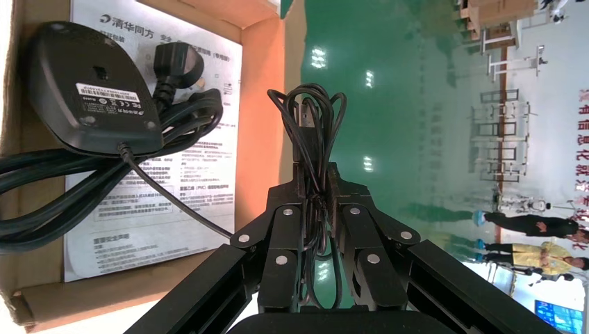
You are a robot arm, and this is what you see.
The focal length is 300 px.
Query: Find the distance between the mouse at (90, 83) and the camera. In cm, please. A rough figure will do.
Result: Looks like 17 centimetres.
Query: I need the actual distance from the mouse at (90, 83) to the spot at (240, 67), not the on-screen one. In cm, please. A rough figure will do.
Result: I get 17 centimetres.
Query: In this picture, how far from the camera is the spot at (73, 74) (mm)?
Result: It's roughly 169 millimetres from the lens.
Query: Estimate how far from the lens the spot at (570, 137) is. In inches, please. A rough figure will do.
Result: 145 inches or so.
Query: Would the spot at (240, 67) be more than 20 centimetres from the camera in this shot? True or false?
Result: true
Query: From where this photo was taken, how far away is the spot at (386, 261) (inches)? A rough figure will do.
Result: Looks like 3 inches.
